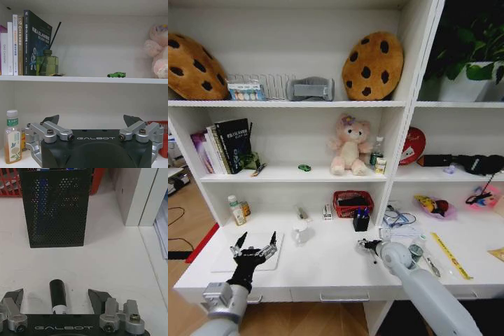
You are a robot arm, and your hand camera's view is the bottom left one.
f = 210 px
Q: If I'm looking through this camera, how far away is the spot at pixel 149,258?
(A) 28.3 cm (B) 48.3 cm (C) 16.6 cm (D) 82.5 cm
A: A
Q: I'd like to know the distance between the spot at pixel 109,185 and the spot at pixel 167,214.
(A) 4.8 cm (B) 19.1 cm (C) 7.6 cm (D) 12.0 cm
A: D
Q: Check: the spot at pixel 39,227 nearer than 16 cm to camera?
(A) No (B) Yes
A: A
